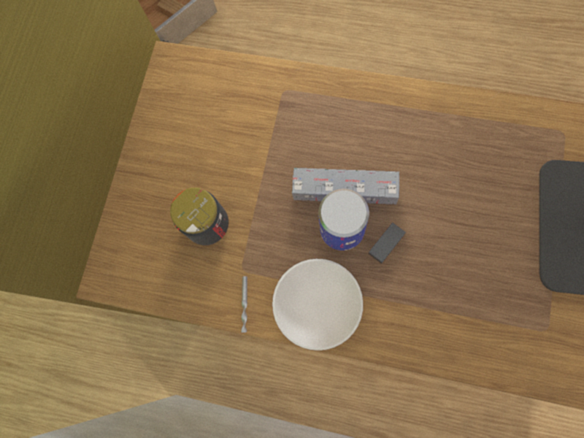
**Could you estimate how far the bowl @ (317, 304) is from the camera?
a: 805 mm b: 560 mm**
a

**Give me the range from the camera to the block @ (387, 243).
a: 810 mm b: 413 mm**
a

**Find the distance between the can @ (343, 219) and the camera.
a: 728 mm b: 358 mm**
a

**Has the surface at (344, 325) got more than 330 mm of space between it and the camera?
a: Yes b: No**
a

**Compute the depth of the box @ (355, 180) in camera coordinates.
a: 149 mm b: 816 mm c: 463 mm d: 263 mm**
b

